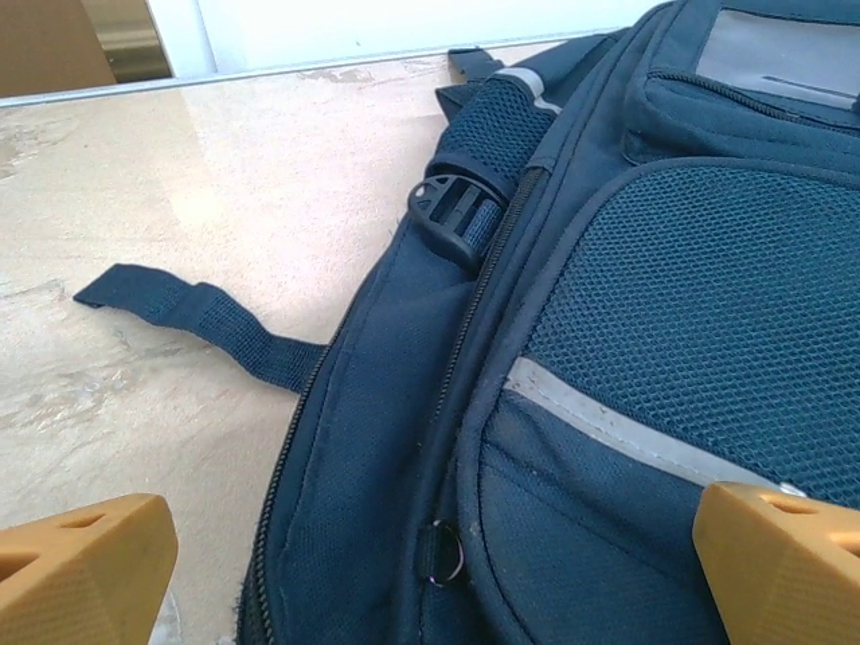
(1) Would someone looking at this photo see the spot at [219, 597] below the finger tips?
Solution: yes
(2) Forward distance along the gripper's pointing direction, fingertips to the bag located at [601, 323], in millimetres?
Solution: 40 millimetres
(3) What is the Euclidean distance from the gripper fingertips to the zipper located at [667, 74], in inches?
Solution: 7.3 inches
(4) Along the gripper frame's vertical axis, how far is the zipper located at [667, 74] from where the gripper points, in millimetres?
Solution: 69 millimetres up
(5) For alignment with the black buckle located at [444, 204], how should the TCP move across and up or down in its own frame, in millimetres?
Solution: 5 millimetres right / 25 millimetres up
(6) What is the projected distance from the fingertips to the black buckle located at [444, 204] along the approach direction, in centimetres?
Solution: 12.4 centimetres
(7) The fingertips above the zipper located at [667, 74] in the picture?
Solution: no
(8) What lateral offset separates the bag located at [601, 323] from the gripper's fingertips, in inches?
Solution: 1.6 inches right
